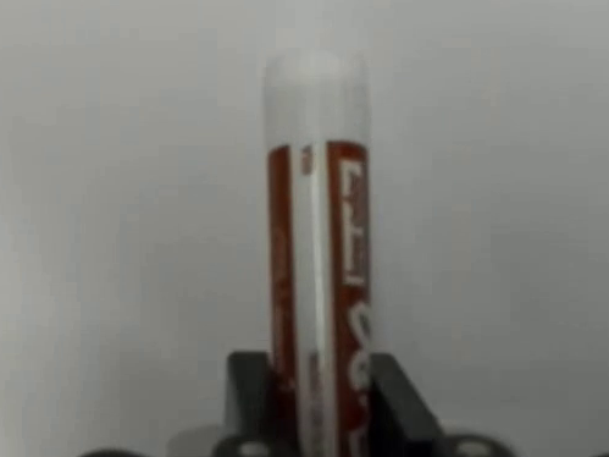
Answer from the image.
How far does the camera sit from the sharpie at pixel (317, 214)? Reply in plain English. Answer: The sharpie at pixel (317, 214) is at a depth of 6.1 inches.
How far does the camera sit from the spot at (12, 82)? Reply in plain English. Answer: The spot at (12, 82) is at a depth of 7.1 inches.
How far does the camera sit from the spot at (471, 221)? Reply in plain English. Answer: The spot at (471, 221) is at a depth of 7.2 inches.
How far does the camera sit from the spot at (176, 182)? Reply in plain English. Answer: The spot at (176, 182) is at a depth of 7.2 inches.
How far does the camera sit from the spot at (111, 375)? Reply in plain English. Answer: The spot at (111, 375) is at a depth of 7.8 inches.
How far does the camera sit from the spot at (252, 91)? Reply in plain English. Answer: The spot at (252, 91) is at a depth of 7.0 inches.
